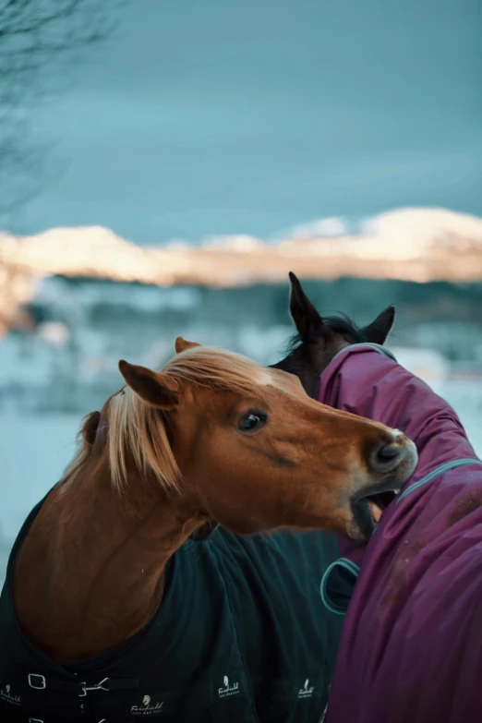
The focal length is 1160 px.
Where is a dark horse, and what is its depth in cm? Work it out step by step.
Location: (324, 337)
Edges: (271, 365), (394, 312)
Size in pixels = √((394 − 271)² + (365 − 312)²) = 134 px
Actual size ≈ 32.0 cm
Distance = focal length × actual size ÷ size in pixels = 1160 × 32.0 ÷ 134 = 277.0 cm
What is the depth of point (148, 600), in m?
2.09
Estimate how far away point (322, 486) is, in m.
1.95
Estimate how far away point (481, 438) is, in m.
2.98
